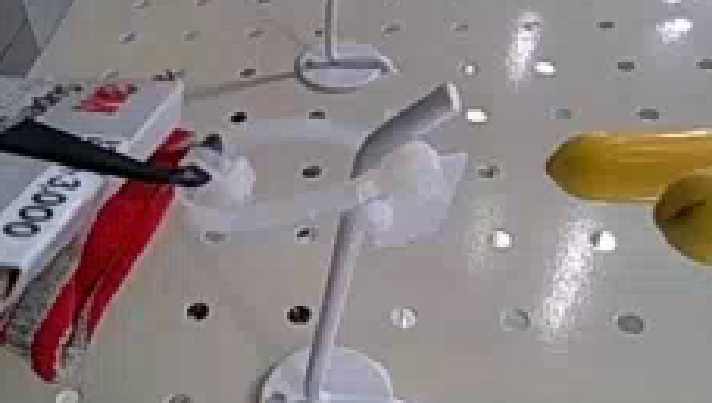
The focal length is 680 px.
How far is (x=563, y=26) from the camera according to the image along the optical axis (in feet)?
0.951

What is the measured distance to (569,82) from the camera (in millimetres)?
264

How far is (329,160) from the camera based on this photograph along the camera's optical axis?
234 millimetres

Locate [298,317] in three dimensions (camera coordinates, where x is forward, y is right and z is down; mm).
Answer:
(189, -17, 32)

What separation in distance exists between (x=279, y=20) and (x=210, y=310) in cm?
15.7

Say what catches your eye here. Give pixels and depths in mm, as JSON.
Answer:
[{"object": "white peg hook", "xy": [332, 301], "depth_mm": 131}]

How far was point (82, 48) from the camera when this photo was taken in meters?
0.286

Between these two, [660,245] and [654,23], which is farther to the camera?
[654,23]

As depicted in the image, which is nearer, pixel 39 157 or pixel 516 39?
pixel 39 157

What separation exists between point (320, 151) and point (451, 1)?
0.114 m

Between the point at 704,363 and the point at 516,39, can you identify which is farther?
the point at 516,39

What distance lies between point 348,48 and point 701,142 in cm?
18.0

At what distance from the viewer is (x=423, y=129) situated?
97 millimetres

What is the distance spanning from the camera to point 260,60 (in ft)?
0.908

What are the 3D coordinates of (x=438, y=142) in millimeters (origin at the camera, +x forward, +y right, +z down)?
(241, 27, -21)

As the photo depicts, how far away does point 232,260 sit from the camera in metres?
0.203

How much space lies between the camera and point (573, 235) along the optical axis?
21.1 cm

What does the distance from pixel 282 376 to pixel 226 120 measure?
0.112 m
